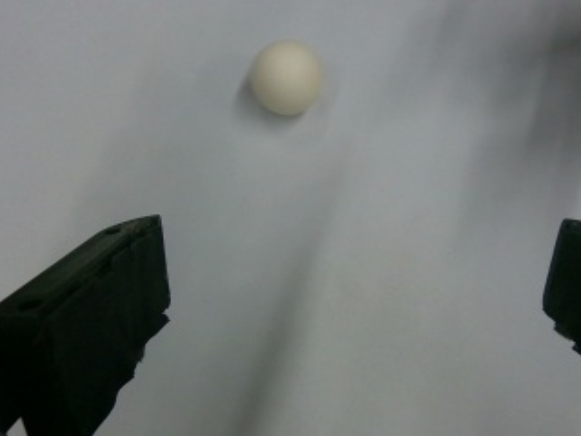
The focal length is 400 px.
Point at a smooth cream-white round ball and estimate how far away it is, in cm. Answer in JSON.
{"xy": [285, 73], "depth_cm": 20.5}
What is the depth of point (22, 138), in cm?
22.5
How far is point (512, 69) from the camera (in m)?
0.259
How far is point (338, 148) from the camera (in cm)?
23.9
